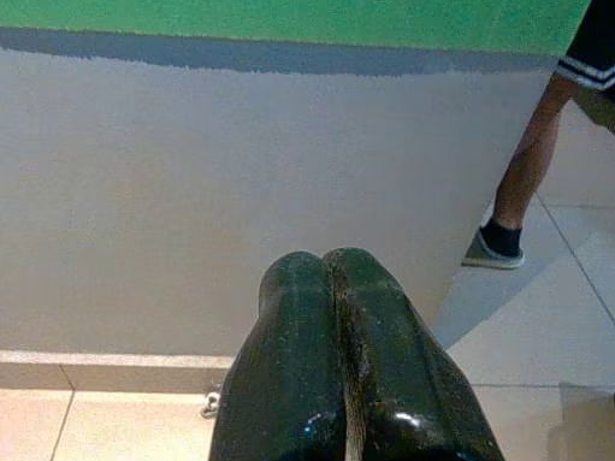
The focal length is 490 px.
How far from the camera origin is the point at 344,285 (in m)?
0.079

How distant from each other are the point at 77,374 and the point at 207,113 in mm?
564

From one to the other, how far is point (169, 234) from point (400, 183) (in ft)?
0.925

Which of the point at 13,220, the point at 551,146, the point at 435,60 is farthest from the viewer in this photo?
the point at 551,146

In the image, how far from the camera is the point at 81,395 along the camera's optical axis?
2.768ft

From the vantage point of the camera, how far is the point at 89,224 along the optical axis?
581 millimetres

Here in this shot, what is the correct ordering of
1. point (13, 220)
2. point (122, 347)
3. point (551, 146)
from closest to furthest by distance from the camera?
point (13, 220), point (122, 347), point (551, 146)

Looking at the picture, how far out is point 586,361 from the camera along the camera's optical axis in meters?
0.944

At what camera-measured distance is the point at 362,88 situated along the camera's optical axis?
470 millimetres

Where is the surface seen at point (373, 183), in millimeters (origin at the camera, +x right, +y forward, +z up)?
(74, 554, 52)

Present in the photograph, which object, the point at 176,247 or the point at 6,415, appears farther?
the point at 6,415

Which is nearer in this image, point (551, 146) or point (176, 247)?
point (176, 247)

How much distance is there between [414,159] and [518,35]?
0.151 m

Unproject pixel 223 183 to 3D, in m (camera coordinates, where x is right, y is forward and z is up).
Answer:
(-0.094, 0.544, 0.052)

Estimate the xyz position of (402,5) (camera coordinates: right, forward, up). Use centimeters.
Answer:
(7.9, 41.5, 18.7)

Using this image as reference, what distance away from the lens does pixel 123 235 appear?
1.953 ft

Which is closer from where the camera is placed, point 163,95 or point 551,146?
point 163,95

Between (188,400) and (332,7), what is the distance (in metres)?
0.693

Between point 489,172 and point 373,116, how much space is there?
0.158 m

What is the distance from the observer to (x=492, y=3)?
0.418m

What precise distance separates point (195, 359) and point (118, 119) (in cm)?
44.6

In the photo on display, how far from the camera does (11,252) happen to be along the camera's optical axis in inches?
24.13

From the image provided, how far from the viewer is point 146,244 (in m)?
0.607
